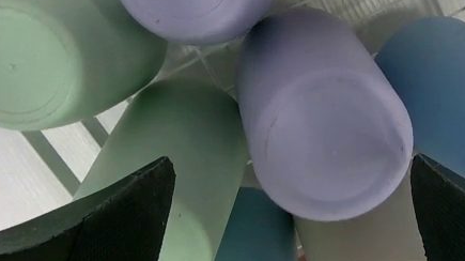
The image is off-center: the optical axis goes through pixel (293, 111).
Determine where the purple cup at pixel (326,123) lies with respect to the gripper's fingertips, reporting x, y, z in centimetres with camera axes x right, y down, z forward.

(1.3, -1.4, 0.0)

